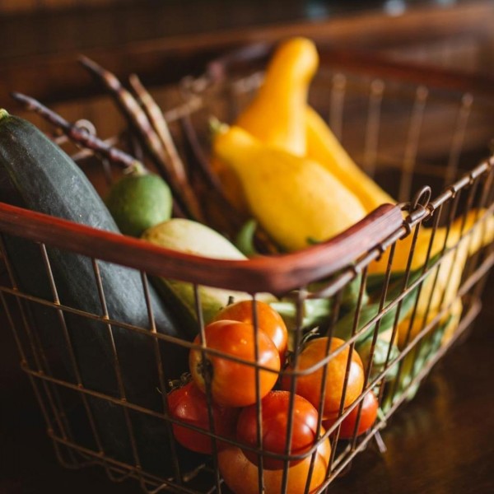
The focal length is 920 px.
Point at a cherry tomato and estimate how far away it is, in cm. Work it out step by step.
Pixel: (272, 478)
Endpoints: (220, 473), (325, 472)
Span in pixels = √((325 − 220)² + (473 − 472)²) = 105 px
Real span ≈ 5.6 cm
Distance = focal length × real span / span in pixels = 920 × 5.6 / 105 = 49.1 cm
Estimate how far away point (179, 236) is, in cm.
57.3
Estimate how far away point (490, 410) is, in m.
0.62
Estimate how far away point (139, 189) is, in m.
0.60
